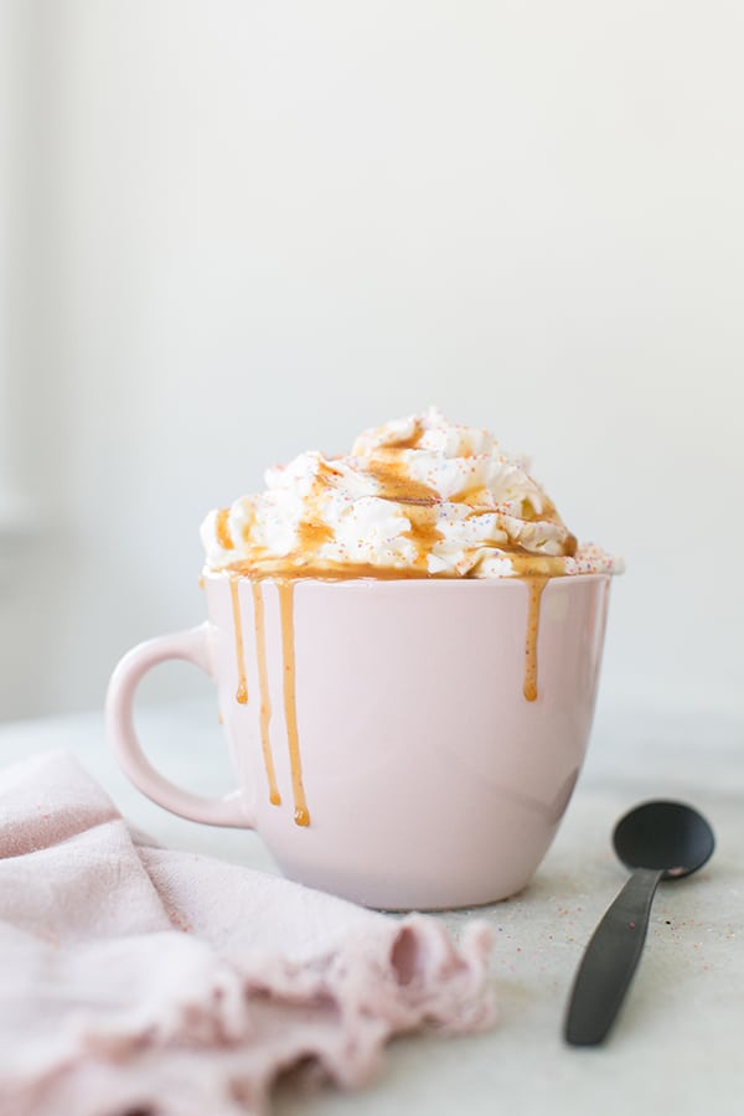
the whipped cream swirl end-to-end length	4.4 inches.
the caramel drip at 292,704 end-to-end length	2.5 inches.
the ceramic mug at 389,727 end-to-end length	5.0 inches.
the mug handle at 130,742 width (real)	1.3 inches.
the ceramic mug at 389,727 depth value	18.5 inches.
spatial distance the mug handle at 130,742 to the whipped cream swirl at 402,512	4.2 inches.
